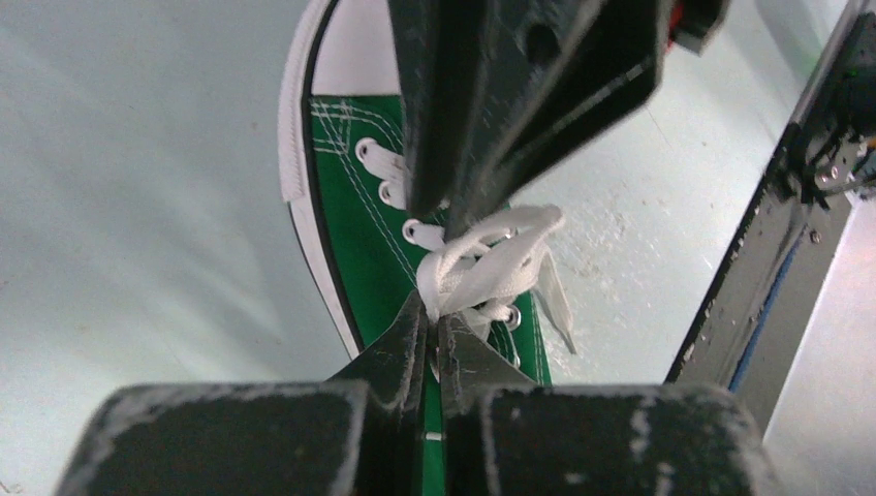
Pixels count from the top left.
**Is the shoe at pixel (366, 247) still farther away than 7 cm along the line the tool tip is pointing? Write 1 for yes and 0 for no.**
0

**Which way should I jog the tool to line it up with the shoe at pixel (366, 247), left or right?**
left

